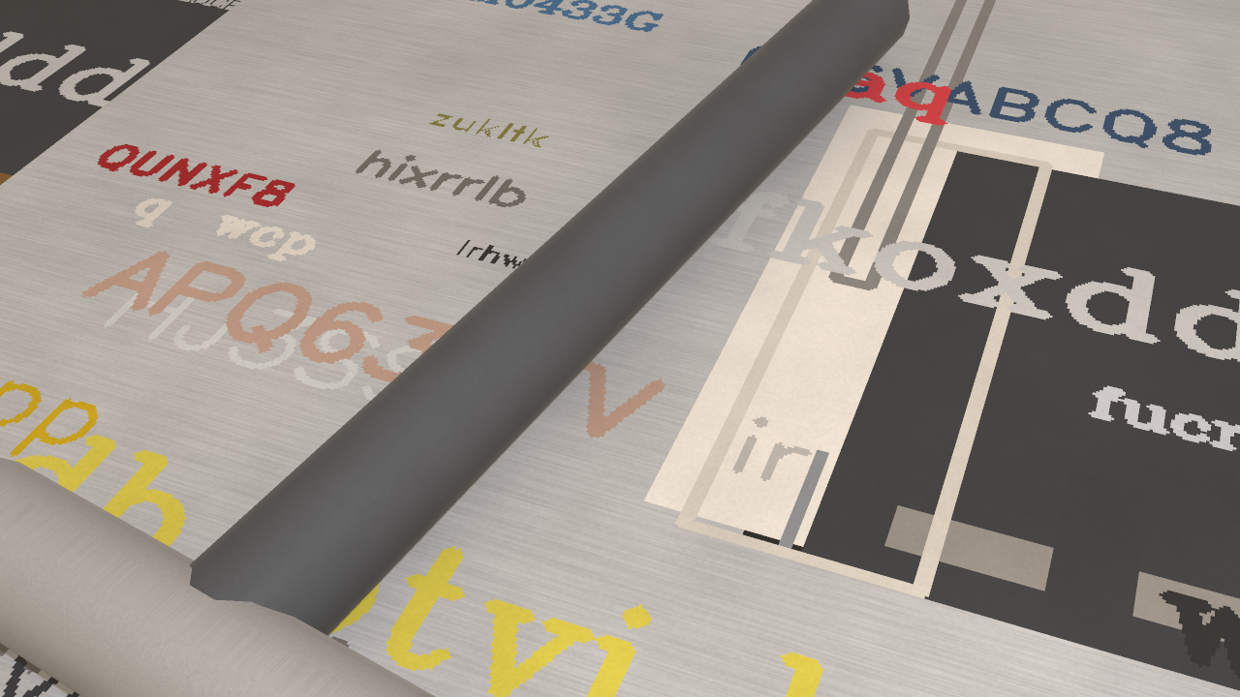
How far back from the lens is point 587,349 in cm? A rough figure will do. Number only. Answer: 27
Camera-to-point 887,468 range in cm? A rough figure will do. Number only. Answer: 26
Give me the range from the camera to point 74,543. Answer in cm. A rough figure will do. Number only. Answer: 22
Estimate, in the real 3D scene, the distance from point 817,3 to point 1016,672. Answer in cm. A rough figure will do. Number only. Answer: 20
